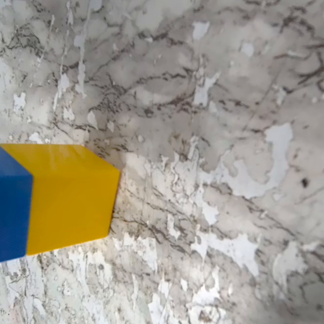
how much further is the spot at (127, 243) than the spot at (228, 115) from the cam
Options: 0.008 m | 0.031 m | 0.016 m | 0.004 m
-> 0.031 m
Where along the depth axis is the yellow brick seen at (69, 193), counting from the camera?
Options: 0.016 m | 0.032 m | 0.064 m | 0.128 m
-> 0.128 m
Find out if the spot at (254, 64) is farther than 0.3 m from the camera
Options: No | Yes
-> No
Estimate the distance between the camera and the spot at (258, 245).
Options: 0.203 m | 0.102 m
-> 0.102 m
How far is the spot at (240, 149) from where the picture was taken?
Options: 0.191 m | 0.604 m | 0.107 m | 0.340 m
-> 0.107 m
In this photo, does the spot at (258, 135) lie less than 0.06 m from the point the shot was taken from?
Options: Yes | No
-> No
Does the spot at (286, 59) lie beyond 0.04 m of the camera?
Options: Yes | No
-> Yes
